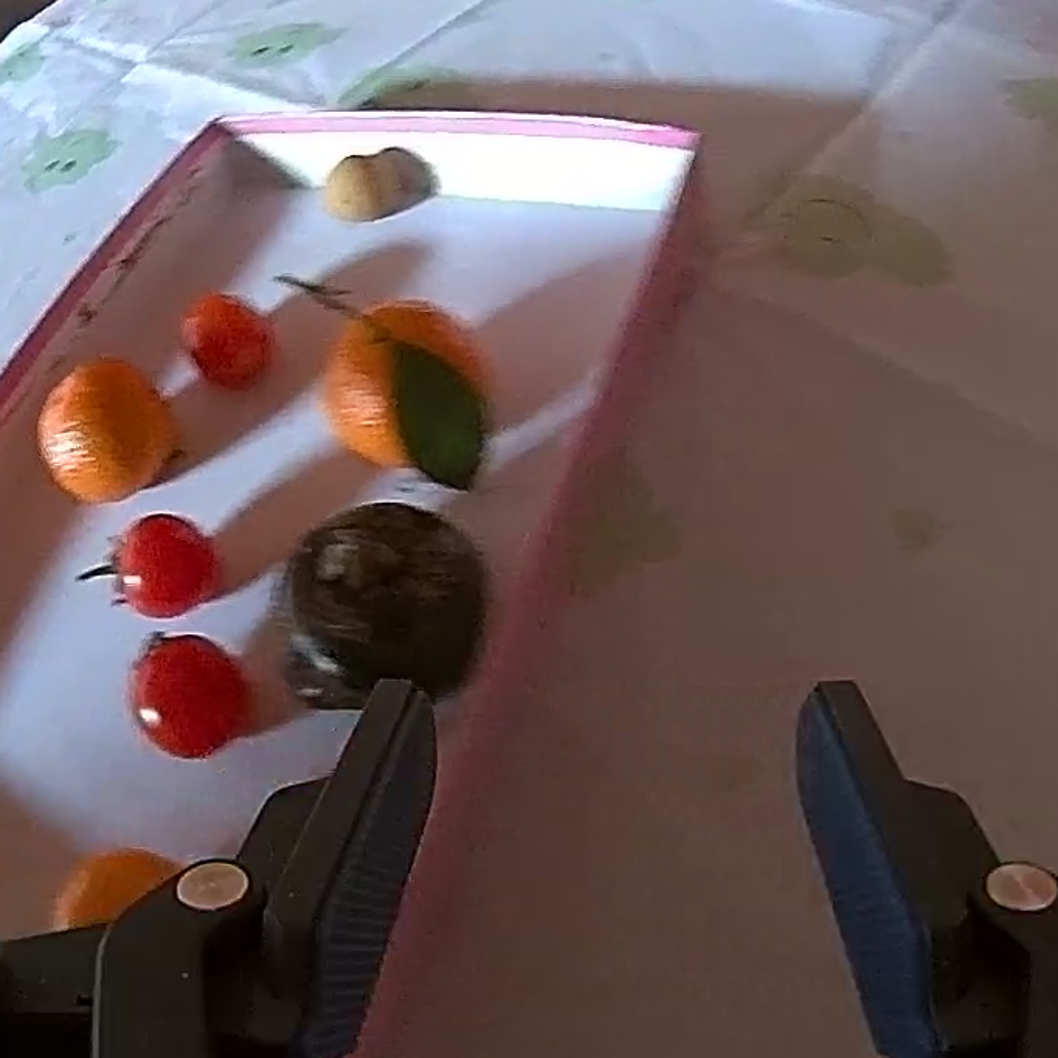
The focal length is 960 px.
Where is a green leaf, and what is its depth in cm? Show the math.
Position in the image: (441, 419)
Edge pixels: (435, 354), (444, 484)
Apparent size = √((444 − 435)² + (484 − 354)²) = 130 px
Physical size ≈ 3.1 cm
Distance = focal length × physical size / apparent size = 960 × 3.1 / 130 = 22.9 cm
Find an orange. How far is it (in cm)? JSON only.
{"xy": [104, 881], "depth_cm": 15.7}
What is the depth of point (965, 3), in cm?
35.6
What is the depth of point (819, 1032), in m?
0.157
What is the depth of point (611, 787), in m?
0.192
